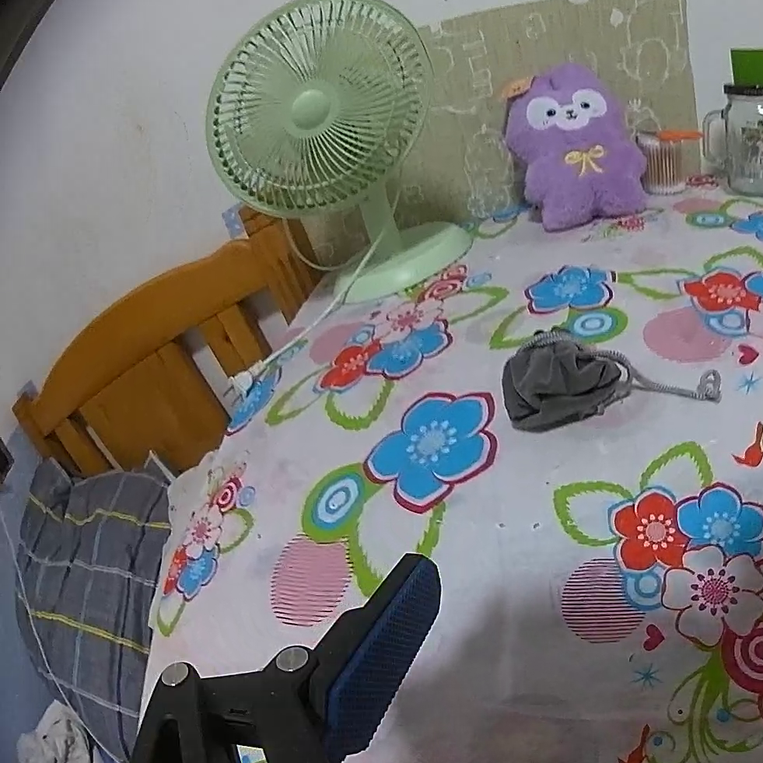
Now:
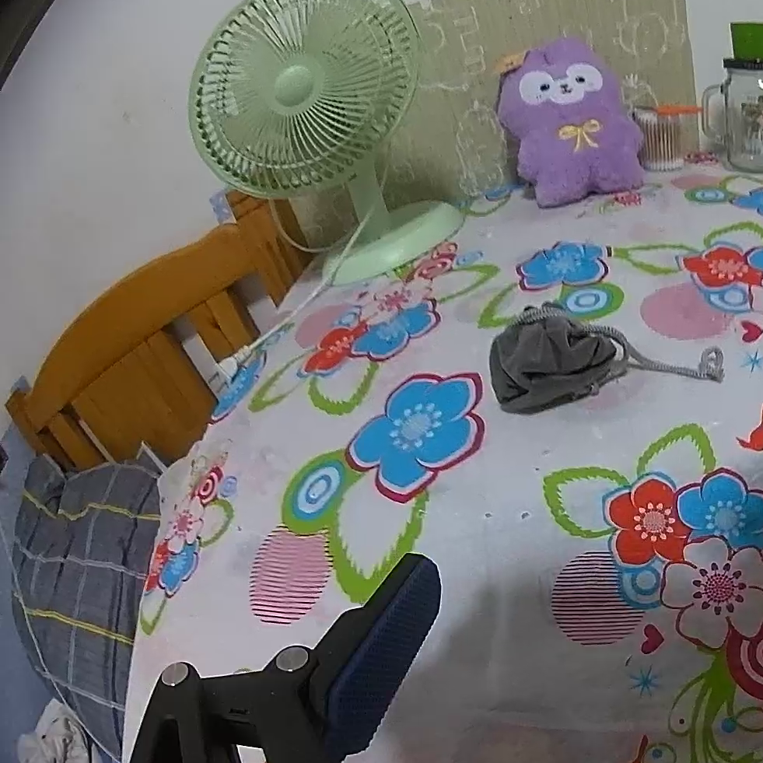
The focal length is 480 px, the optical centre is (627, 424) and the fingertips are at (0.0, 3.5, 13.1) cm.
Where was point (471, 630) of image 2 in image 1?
[483, 630]
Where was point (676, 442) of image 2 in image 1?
[676, 458]
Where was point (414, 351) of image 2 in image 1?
[427, 371]
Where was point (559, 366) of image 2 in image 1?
[568, 388]
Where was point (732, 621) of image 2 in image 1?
[726, 621]
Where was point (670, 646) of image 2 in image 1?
[670, 644]
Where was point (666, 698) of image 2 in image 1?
[666, 691]
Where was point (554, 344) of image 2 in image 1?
[564, 367]
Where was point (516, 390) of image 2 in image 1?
[527, 410]
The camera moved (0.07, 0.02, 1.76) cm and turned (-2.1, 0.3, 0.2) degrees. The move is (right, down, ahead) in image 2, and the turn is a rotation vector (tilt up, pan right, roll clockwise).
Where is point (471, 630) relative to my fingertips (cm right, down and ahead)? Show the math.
In image 1: (483, 630)
Lens distortion: noticeable, but triangulation still works here
Corrected for the turn = (483, 630) rotated by (2.1, -0.3, -0.2) degrees = (483, 610)
Disparity in y = 610 - 630 = -20 px
Pixels from centre = 610 - 424 = 186 px
Depth = (focal length * move down - pixels from centre * move ahead) / disparity = (480 * 0.02 - 186 * 1.76) / (-20) = (9.6 - 327.36) / (-20) = -317.76 / (-20) = 15.9 cm
Right of the camera ~ -5.7 cm
Down from the camera ~ 7.5 cm
From the fingertips = (right, down, depth) - fingertips = (-5.7, 7.5, 15.9) - (0.0, 3.5, 13.1) = (-5.7, 4.0, 2.8) cm
Would the fingertips close on that exact spot? no
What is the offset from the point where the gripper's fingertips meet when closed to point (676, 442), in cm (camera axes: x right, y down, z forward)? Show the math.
In image 1: (676, 458)
Lens distortion: small
Corrected for the turn = (676, 458) rotated by (2.1, -0.3, -0.2) degrees = (673, 440)
Disparity in x = 673 - 676 = -3 px, too small to triangulate
Depth by eye ~ 21.7 cm
Right of the camera = (x - centre x) * depth / focal length = (676 - 627) * 21.7 / 480 = 2.2 cm
Down from the camera = (y - centre y) * depth / focal length = (442 - 424) * 21.7 / 480 = 0.8 cm
From the fingertips = (right, down, depth) - fingertips = (2.2, 0.8, 21.7) - (0.0, 3.5, 13.1) = (2.2, -2.7, 8.6) cm
Would the fingertips close on that exact spot? no
